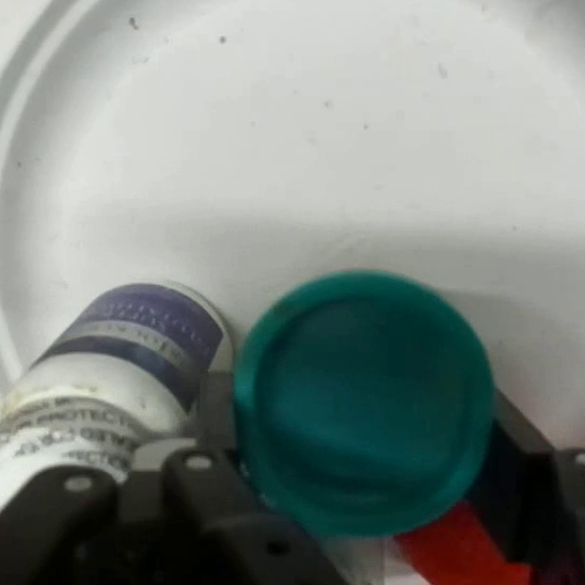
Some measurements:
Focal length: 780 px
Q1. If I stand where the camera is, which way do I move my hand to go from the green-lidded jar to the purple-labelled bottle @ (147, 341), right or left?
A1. left

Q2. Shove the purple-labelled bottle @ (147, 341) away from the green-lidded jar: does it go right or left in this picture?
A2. left

